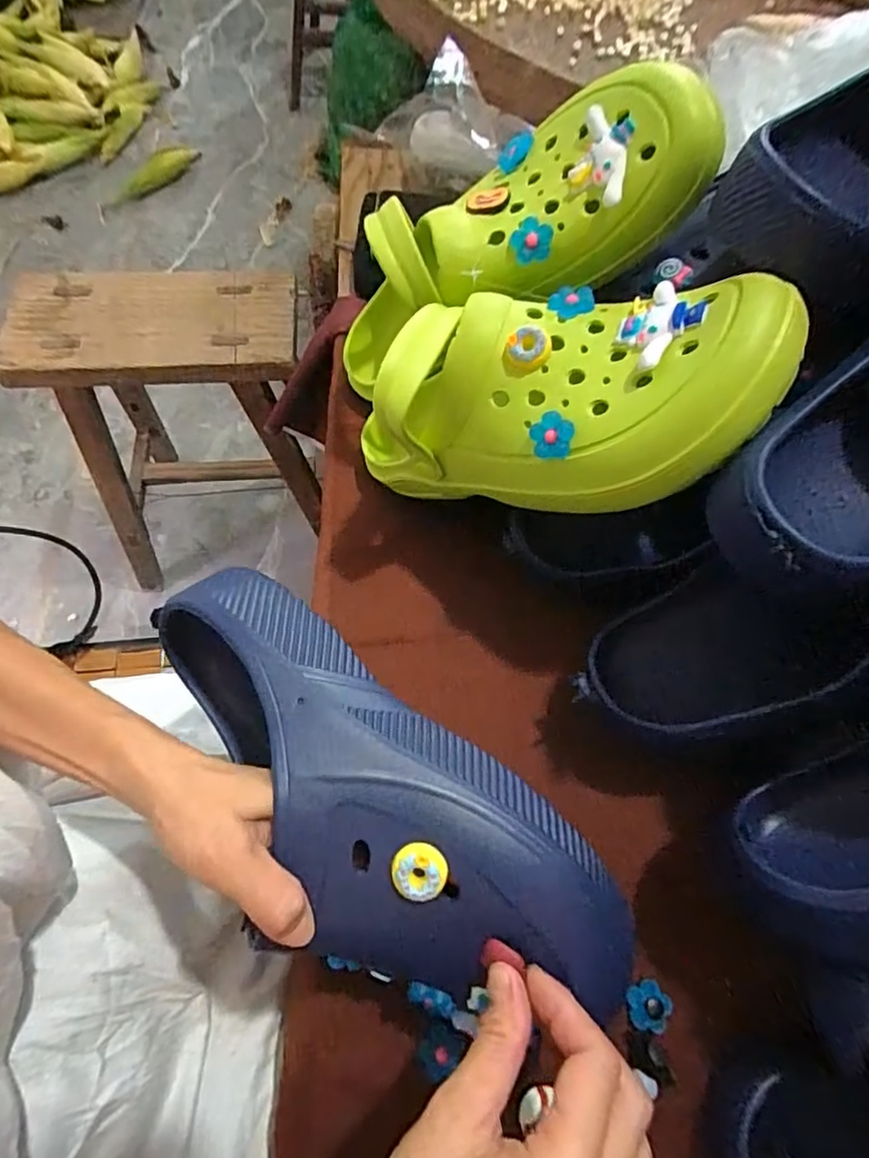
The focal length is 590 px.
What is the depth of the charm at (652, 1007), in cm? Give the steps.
Endpoints: (649, 979), (649, 1034)
Real size ≈ 3.2 cm
Apparent size = 1034 - 979 = 55 px
Distance = focal length × real size / apparent size = 590 × 3.2 / 55 = 34.3 cm
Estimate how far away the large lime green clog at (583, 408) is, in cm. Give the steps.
Endpoints: (366, 419), (791, 388)
Real size ≈ 25.1 cm
Apparent size = √((791 - 366)² + (419 - 388)²) = 426 px
Distance = focal length × real size / apparent size = 590 × 25.1 / 426 = 34.8 cm
